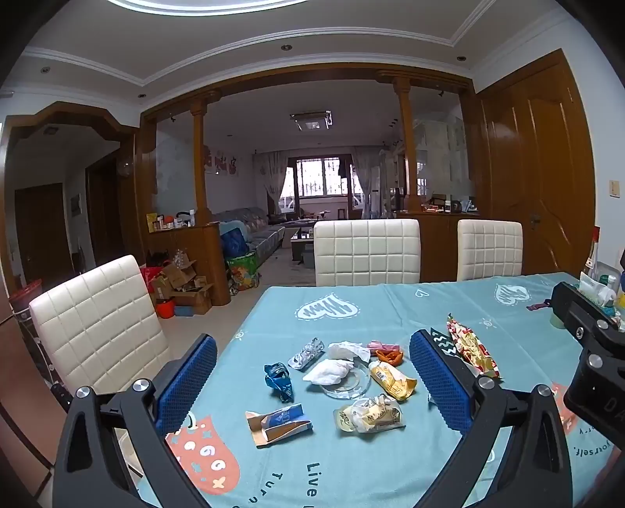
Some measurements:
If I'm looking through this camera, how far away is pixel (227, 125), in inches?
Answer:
About 135.8 inches from the camera.
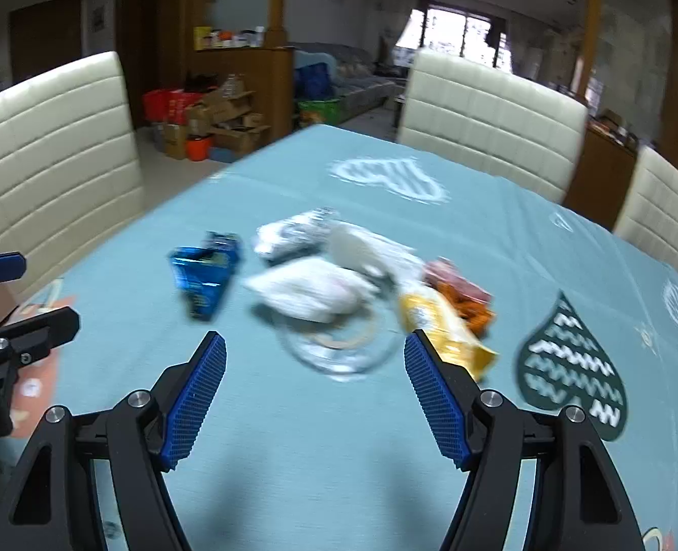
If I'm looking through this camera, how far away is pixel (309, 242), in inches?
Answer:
About 10.5 inches from the camera.
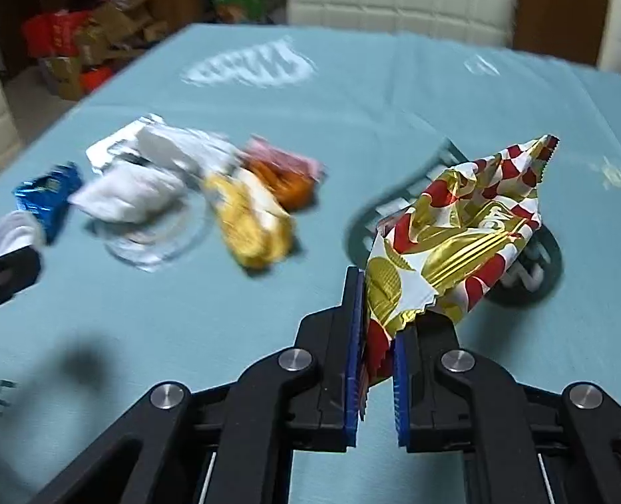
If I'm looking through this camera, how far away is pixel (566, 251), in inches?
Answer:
About 9.7 inches from the camera.
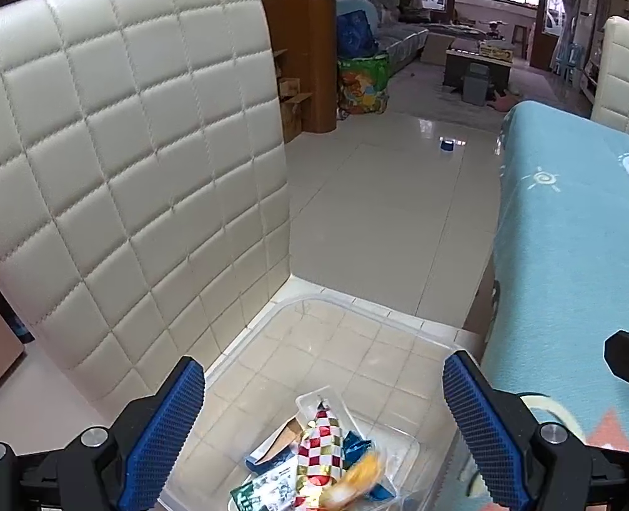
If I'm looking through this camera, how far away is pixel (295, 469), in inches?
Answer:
About 14.2 inches from the camera.
